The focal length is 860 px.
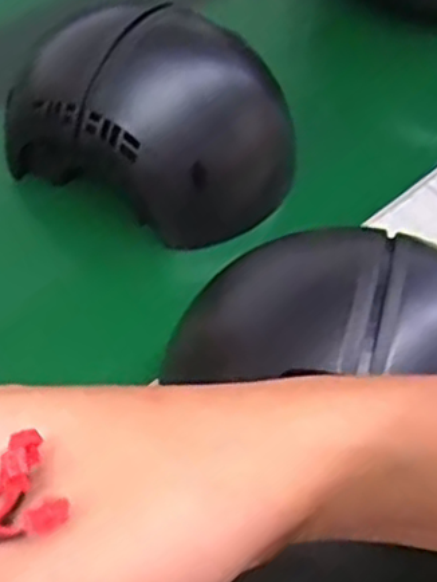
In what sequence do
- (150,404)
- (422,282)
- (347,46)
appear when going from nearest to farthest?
1. (150,404)
2. (422,282)
3. (347,46)

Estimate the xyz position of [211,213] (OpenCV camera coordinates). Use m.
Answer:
(-0.003, -0.031, 0.351)

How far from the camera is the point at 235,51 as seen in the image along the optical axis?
36.2 cm

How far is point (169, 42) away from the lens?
1.148 feet

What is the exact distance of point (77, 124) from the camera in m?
0.339

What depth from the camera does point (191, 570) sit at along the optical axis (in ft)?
0.530

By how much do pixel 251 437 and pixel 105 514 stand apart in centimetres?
3.3

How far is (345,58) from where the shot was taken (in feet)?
1.645

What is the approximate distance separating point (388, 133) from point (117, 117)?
0.791 feet

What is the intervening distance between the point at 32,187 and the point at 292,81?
0.667 ft

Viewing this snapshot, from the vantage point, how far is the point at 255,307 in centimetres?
29.0

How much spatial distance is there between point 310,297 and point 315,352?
0.020 m

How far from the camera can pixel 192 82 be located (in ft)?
1.143

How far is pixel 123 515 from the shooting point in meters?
0.158

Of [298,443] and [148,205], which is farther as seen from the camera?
[148,205]

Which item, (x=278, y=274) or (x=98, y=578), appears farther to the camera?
(x=278, y=274)

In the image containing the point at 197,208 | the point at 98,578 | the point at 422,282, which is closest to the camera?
the point at 98,578

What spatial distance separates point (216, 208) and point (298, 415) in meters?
0.184

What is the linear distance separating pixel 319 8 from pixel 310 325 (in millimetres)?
281

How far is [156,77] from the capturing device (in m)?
0.342

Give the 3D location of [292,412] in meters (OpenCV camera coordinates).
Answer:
(0.015, 0.025, 0.178)

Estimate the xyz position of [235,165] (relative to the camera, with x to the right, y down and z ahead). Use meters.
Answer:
(0.007, -0.051, 0.351)

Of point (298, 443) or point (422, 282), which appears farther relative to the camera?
point (422, 282)
